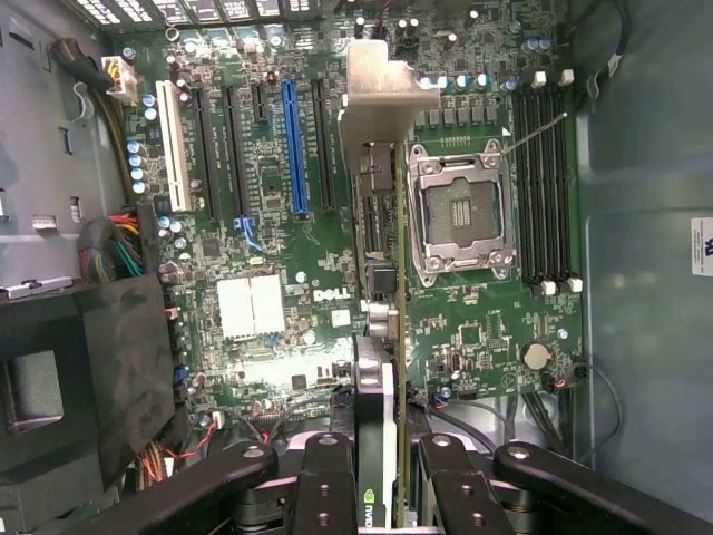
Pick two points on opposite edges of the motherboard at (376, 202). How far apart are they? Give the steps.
Real span ≈ 30.3 cm
Edge pixels: (158, 224), (576, 183)
Span in the image = √((576 - 158)² + (224 - 183)²) = 420 px
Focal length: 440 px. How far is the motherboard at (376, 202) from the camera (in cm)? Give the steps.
Distance from the camera = focal length · real span / span in the image = 440 · 30.3 / 420 = 31.7 cm
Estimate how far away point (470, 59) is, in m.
0.311
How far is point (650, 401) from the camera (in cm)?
27.2
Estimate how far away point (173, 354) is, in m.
0.316
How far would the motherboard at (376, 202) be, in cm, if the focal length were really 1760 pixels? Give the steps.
Distance from the camera = focal length · real span / span in the image = 1760 · 30.3 / 420 = 127.0 cm
